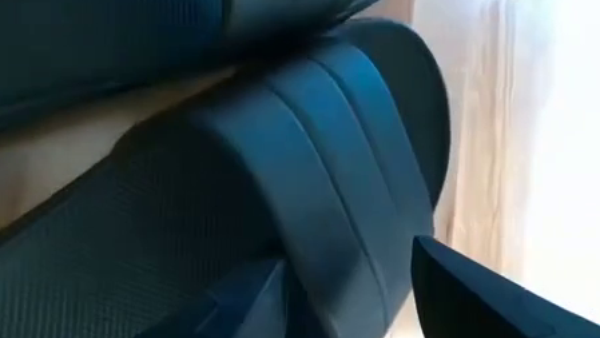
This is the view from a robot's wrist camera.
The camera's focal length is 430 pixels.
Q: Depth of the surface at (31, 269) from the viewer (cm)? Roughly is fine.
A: 11 cm.
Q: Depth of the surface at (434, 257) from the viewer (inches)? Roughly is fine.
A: About 4 in.
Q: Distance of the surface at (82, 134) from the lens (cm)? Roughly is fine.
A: Around 14 cm.
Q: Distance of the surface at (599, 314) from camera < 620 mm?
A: yep
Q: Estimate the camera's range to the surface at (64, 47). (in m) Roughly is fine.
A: Estimated at 0.11 m.
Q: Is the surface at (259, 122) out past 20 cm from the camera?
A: nope
